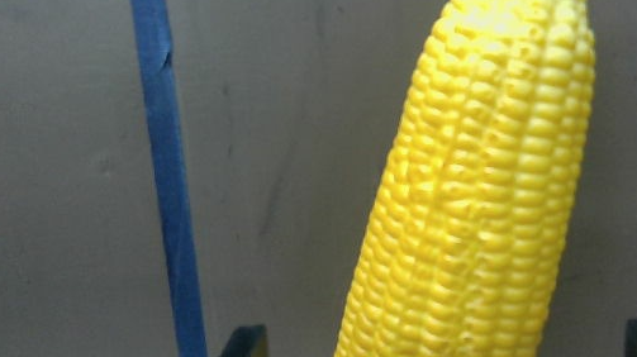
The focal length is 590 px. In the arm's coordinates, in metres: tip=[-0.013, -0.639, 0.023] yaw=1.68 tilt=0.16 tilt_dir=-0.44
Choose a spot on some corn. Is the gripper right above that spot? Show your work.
Corn: at (450, 294)
Going straight down, the gripper lands at: (441, 336)
Offset right in the picture: about 0.001 m
Offset up in the picture: about 0.028 m
Picture right, in the arm's axes = (cos(yaw), sin(yaw)) = (cos(1.68), sin(1.68)) = (-0.109, 0.994)
Picture up, in the arm's axes = (-sin(yaw), cos(yaw)) = (-0.994, -0.109)
Move = offset right * picture right + offset up * picture up = 0.001 * (-0.109, 0.994) + 0.028 * (-0.994, -0.109) = (-0.028, -0.002) m
Target = tip + move = (-0.013, -0.639) + (-0.028, -0.002) = (-0.041, -0.641) m
Length of the move = sqrt((-0.028)^2 + (-0.002)^2) = 0.028 m
Lined up (within 0.02 m)? 0.028 >= 0.02, so no
